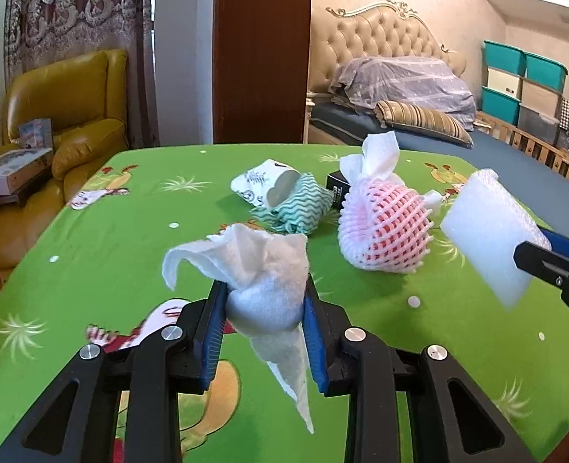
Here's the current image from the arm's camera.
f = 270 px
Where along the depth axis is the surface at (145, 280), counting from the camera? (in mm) Roughly 213 millimeters from the viewpoint.
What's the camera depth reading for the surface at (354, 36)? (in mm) Depth: 1649 millimeters.
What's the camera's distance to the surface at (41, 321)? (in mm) I'd estimate 153 millimeters.
